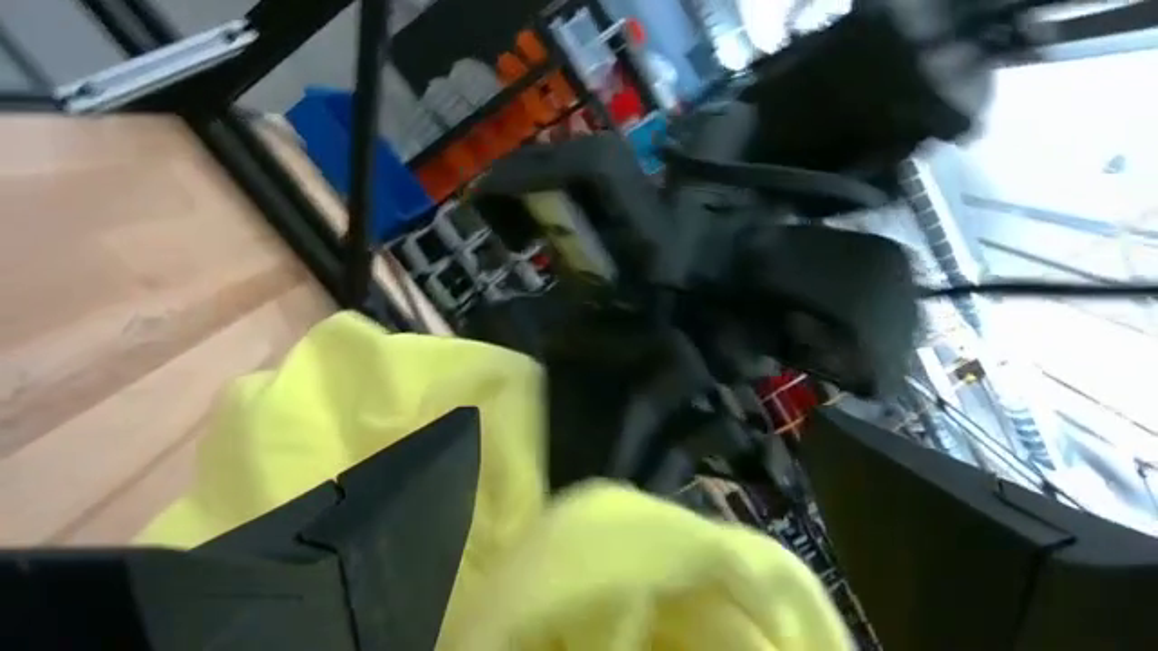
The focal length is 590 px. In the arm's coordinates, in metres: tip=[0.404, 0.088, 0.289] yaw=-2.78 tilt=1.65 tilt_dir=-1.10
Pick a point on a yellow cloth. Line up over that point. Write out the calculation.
Yellow cloth: at (601, 570)
Where the gripper would land: below the image
Gap right in the image ~ 0.016 m
Gap up in the image ~ -0.005 m, ignoring height (the point only appears above the landing spot because of the viewpoint)
Image right, in the arm's axes = (cos(yaw), sin(yaw)) = (cos(-2.78), sin(-2.78)) = (-0.935, -0.354)
Image up, in the arm's axes = (-sin(yaw), cos(yaw)) = (0.354, -0.935)
Move = gap right * image right + gap up * image up = 0.016 * (-0.935, -0.354) + (-0.005) * (0.354, -0.935) = (-0.017, -0.001) m
New position = tip + move = (0.404, 0.088) + (-0.017, -0.001) = (0.387, 0.087) m
Length of the move = sqrt((-0.017)**2 + (-0.001)**2) = 0.017 m
Lined up already (within 0.02 m)? 0.017 < 0.02, so yes
